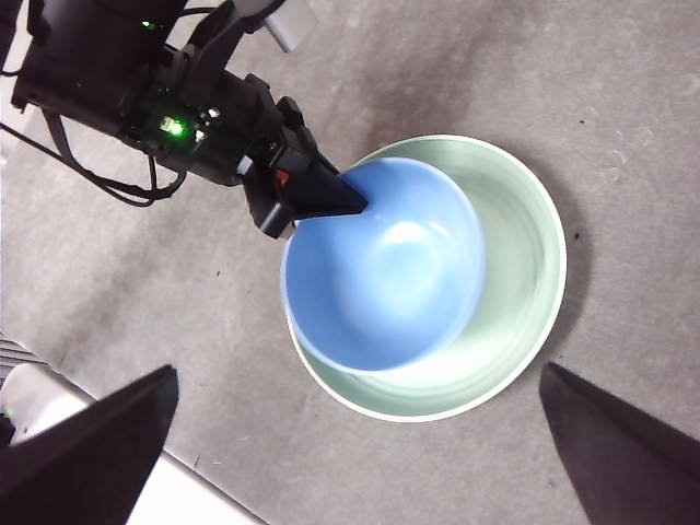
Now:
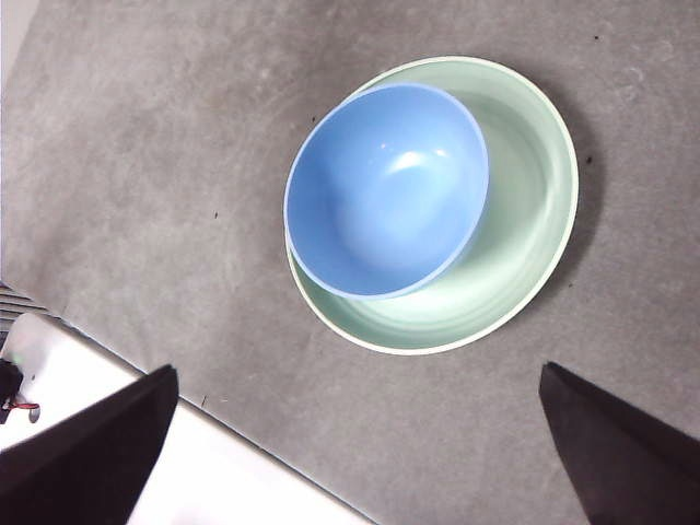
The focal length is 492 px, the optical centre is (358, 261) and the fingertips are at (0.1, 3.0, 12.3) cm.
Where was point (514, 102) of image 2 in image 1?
[506, 179]
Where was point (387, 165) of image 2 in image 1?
[384, 238]
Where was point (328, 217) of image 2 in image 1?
[326, 288]
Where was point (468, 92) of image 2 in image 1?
[463, 168]
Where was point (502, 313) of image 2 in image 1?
[496, 382]
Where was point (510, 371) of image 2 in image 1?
[503, 440]
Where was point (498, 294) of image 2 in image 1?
[491, 364]
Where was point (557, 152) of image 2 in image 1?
[546, 228]
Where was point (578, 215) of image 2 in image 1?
[567, 288]
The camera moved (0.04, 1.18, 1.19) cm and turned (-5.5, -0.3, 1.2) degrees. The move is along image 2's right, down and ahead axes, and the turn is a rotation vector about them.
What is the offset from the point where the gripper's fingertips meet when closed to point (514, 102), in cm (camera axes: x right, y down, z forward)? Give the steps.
Match in image 1: (506, 179)
Lens distortion: small
Corrected for the turn = (506, 179) rotated by (5.5, 0.3, -1.2) degrees = (510, 126)
Parallax in y = 126 - 102 = 24 px
Pixels from centre = 126 - 261 = -135 px
Depth = (focal length × move down - pixels from centre × move ahead) / parallax = (492 × 1.18 - (-135) × 1.19) / 24 = (580.56 - (-160.65)) / 24 = 741.21 / 24 = 30.9 cm
Right of the camera = (x - centre x) × depth / focal length = (514 - 358) × 30.9 / 492 = 9.8 cm
Down from the camera = (y - centre y) × depth / focal length = (102 - 261) × 30.9 / 492 = -10.0 cm
From the fingertips = (right, down, depth) - fingertips = (9.8, -10.0, 30.9) - (0.1, 3.0, 12.3) = (9.7, -13.0, 18.6) cm
Between the fingers? no
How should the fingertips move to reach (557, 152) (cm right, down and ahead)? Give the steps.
Match in image 1: (546, 228)
Lens distortion: small
Corrected for the turn = (546, 228) rotated by (5.5, 0.3, -1.2) degrees = (550, 176)
Parallax in y = 176 - 152 = 24 px
Pixels from centre = 176 - 261 = -85 px
Depth = (focal length × move down - pixels from centre × move ahead) / parallax = (492 × 1.18 - (-85) × 1.19) / 24 = (580.56 - (-101.15)) / 24 = 681.71 / 24 = 28.4 cm
Right of the camera = (x - centre x) × depth / focal length = (557 - 358) × 28.4 / 492 = 11.5 cm
Down from the camera = (y - centre y) × depth / focal length = (152 - 261) × 28.4 / 492 = -6.3 cm
From the fingertips = (right, down, depth) - fingertips = (11.5, -6.3, 28.4) - (0.1, 3.0, 12.3) = (11.4, -9.3, 16.1) cm
Between the fingers? no
